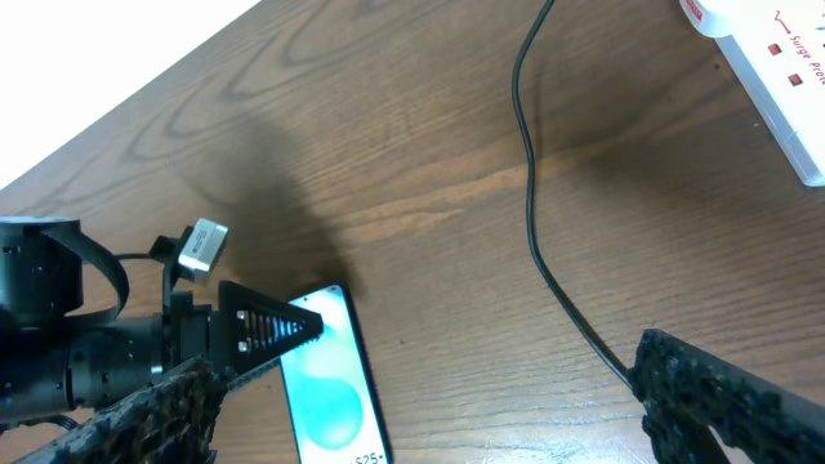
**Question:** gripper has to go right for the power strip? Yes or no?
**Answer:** Yes

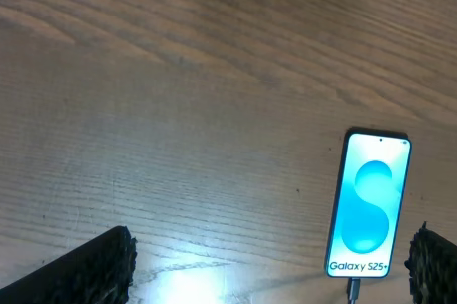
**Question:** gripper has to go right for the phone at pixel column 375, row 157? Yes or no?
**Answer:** Yes

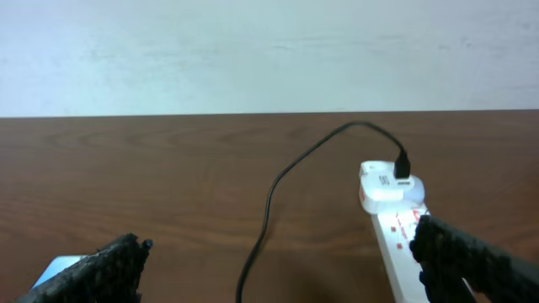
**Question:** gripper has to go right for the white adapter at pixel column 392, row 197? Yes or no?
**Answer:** Yes

